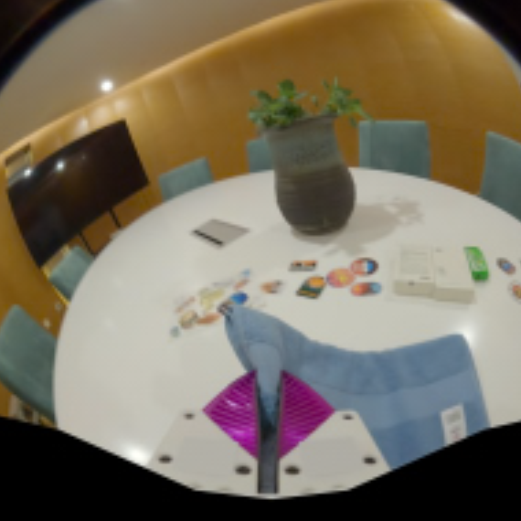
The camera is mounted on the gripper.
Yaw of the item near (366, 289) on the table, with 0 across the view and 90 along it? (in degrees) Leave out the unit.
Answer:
10
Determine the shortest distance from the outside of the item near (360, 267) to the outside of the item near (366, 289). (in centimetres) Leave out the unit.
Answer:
3
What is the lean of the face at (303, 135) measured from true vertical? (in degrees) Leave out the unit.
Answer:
9
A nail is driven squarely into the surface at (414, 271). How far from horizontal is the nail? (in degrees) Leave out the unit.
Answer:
89
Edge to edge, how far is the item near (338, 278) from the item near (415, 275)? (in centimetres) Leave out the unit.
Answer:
8
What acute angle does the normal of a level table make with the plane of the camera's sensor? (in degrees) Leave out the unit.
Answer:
30
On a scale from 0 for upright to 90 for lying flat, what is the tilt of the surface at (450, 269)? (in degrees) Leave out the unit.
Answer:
89
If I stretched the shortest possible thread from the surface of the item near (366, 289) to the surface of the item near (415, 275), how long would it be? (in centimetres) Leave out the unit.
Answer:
3
